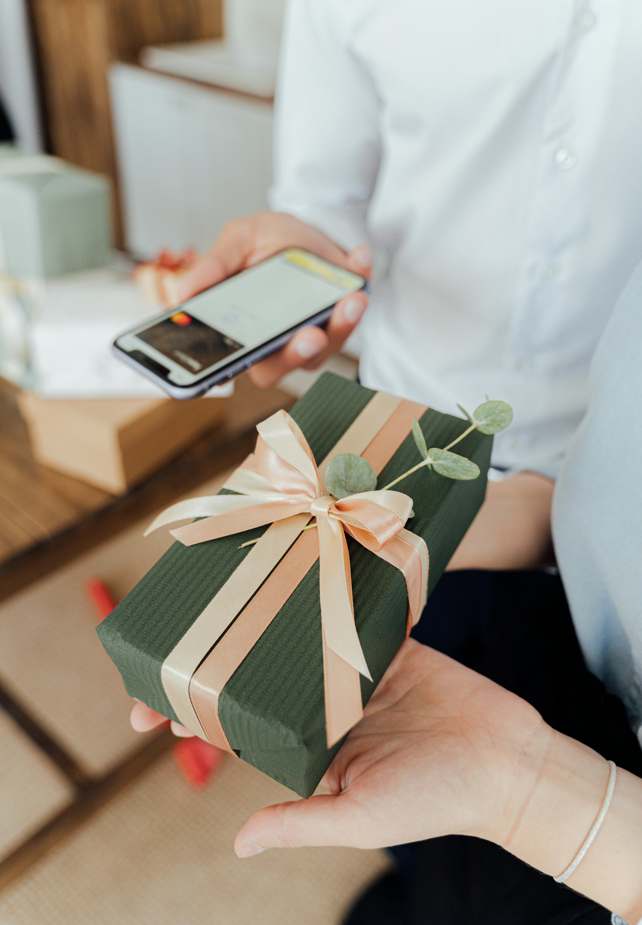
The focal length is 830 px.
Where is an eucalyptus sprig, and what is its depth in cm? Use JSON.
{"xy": [433, 458], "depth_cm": 33.3}
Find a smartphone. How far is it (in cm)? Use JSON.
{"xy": [235, 322], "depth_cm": 46.1}
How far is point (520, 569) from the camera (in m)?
0.436
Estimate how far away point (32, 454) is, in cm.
67.4
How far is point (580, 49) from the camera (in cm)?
39.2
